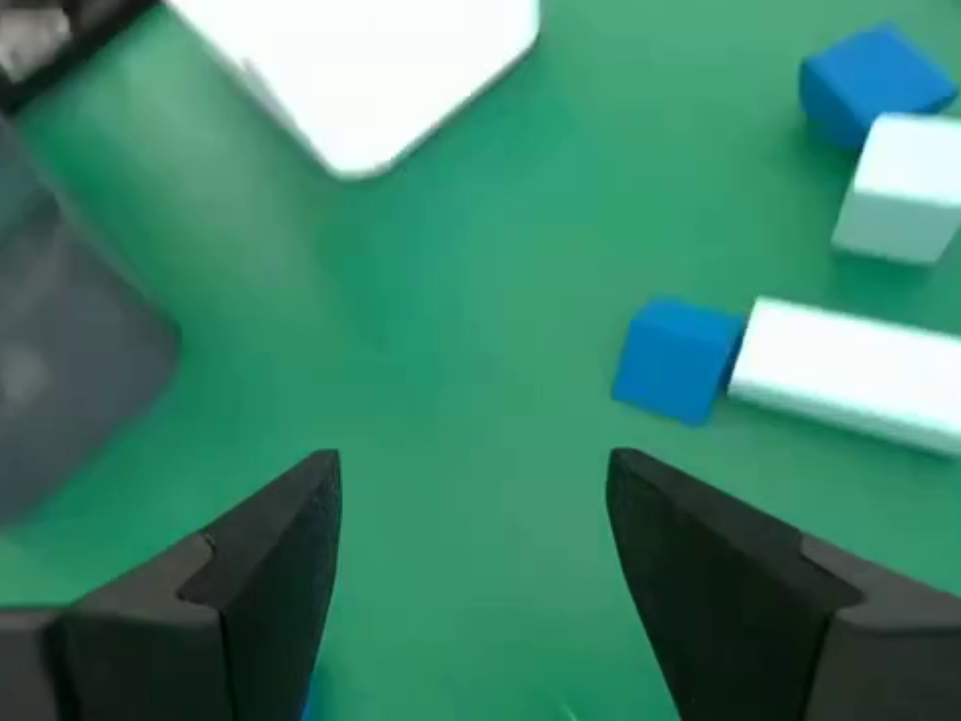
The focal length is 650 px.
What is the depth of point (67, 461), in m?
0.263
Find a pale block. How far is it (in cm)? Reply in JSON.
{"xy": [911, 185], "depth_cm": 18.3}
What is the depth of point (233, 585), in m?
0.062
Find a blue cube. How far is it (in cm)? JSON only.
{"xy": [677, 361], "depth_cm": 19.8}
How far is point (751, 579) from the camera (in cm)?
6.7
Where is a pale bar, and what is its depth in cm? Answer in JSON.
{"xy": [867, 375], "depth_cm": 17.7}
